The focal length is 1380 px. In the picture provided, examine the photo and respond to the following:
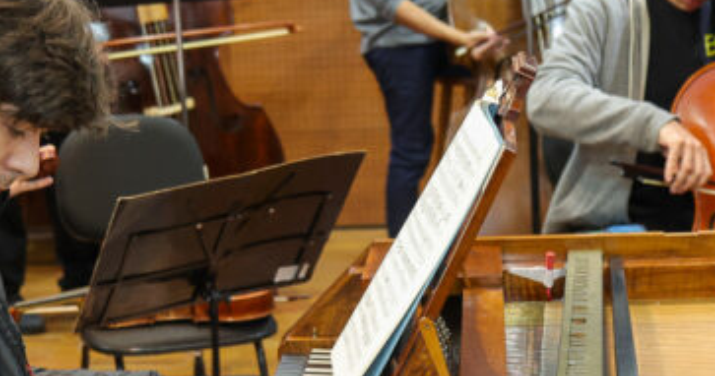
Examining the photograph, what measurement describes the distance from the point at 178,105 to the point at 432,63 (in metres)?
0.96

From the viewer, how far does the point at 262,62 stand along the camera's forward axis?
613cm

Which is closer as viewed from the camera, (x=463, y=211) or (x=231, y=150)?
(x=463, y=211)

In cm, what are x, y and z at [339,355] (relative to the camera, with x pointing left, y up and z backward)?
(2, -20, -169)

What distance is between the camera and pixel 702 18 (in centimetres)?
338

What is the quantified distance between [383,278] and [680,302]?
749 mm

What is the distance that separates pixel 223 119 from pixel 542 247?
2625 mm

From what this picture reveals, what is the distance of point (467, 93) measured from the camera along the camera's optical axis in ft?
16.4

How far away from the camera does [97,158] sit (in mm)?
3470

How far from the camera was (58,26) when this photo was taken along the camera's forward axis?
1.58m

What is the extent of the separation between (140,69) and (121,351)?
1.89m

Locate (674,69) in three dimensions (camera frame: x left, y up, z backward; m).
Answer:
(-0.76, 0.29, -3.35)

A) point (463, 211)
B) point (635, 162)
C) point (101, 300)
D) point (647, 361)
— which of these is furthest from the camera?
point (635, 162)

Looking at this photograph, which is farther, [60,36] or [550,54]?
[550,54]

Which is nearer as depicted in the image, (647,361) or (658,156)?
(647,361)

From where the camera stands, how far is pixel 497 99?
1.66 meters

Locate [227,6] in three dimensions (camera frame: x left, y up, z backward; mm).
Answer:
(469, 654, -4949)

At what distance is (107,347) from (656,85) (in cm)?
145

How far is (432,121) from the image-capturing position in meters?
5.56

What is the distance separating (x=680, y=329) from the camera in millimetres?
2096

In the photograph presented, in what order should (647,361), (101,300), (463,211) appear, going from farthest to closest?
(101,300) → (647,361) → (463,211)

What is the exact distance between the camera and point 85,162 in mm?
3473

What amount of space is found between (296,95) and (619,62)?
2944mm
